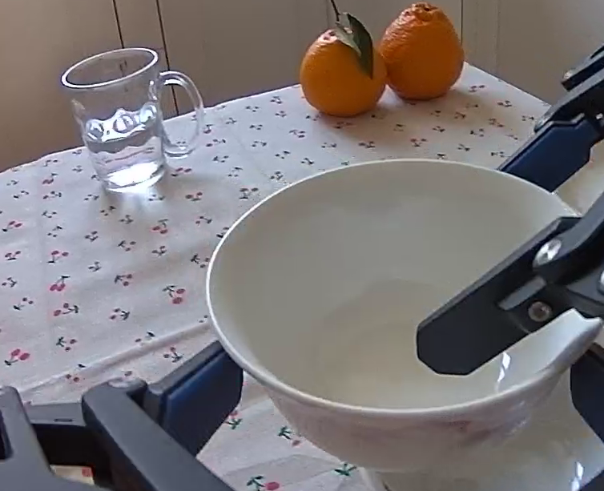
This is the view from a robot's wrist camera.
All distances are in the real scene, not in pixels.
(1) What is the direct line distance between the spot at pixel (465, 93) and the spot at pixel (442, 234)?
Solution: About 0.413 m, straight-line.
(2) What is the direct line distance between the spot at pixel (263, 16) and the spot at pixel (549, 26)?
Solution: About 0.623 m, straight-line.
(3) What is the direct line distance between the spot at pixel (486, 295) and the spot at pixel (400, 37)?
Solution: About 0.451 m, straight-line.
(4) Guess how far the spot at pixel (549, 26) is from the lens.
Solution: About 1.148 m.
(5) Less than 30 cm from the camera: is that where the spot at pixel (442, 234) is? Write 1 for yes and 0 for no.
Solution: 1
